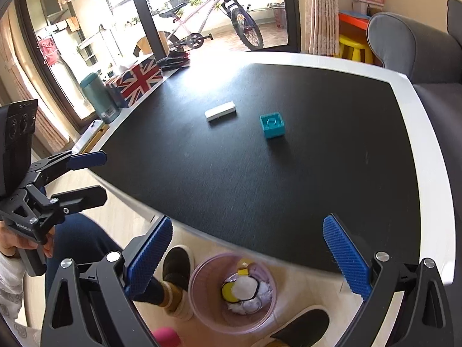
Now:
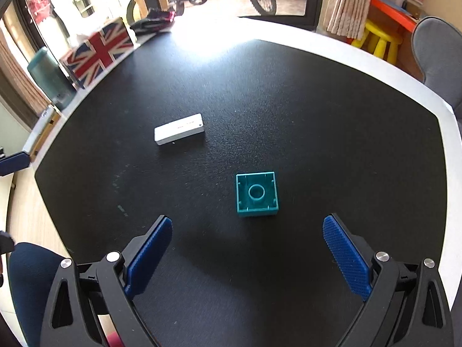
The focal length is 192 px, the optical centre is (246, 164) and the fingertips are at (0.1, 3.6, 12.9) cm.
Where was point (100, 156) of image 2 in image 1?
[161, 139]
